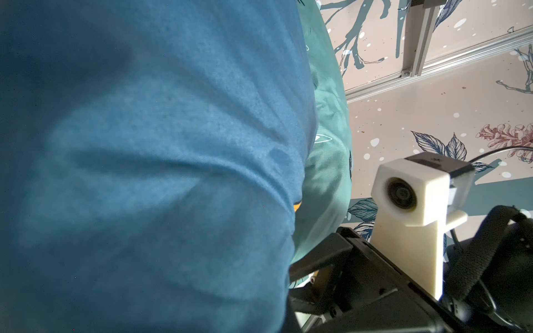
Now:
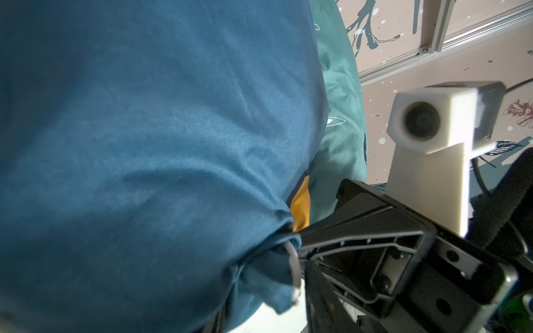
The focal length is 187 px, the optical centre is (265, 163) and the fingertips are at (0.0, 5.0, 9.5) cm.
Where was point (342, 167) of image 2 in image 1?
[327, 183]
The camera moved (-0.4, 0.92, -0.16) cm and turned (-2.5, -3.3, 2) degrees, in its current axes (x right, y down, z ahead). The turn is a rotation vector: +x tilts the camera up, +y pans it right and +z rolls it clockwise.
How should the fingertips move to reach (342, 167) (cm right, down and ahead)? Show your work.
Match in image 1: (327, 183)
Lens distortion: small
With the camera's turn undone = (327, 183) rotated by (2.5, 3.3, -2) degrees = (339, 173)
Parallax in y = 173 - 167 = 6 px, too small to triangulate
Estimated depth ~ 31.8 cm
Right of the camera = (x - centre x) * depth / focal length = (342 - 265) * 31.8 / 187 = 13.1 cm
Down from the camera = (y - centre y) * depth / focal length = (167 - 163) * 31.8 / 187 = 0.7 cm
Offset = (right, down, depth) - fingertips = (13.1, 0.7, 31.8) - (0.0, 5.0, 9.5) = (13.1, -4.3, 22.3) cm
Is that point where the fingertips would close? no
